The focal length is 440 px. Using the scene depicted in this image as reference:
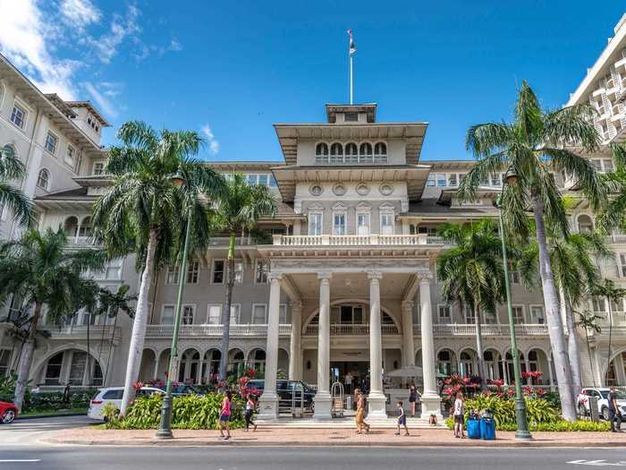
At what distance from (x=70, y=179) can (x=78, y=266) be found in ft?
68.5

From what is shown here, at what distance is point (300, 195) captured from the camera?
37188mm

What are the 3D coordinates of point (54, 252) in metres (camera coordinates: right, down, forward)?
(-17.02, 1.18, 28.78)

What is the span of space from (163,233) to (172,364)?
360 inches

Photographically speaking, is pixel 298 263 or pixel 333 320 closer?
pixel 298 263

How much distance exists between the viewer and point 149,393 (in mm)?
24391

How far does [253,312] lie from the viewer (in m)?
37.6

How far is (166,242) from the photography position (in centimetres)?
2416

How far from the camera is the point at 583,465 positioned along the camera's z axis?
443 inches

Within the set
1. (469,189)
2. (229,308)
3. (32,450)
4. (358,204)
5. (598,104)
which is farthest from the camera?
(598,104)

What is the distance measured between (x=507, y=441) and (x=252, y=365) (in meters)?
23.9

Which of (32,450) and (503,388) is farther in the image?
(503,388)

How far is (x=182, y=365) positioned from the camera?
124ft

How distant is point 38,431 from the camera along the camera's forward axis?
62.4 ft

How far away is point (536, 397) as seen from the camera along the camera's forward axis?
2122 cm

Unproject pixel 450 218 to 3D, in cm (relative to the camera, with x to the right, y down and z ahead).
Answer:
(1173, -138, 3741)

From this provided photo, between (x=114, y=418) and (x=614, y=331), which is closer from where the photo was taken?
(x=114, y=418)

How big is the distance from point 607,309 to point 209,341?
3213 cm

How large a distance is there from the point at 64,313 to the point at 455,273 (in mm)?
26047

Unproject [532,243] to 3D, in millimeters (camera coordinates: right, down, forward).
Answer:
(14950, 548, 29812)

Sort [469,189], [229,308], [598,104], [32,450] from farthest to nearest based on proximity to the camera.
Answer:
[598,104]
[229,308]
[469,189]
[32,450]

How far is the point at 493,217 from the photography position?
3344cm

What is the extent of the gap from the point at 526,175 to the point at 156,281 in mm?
30480
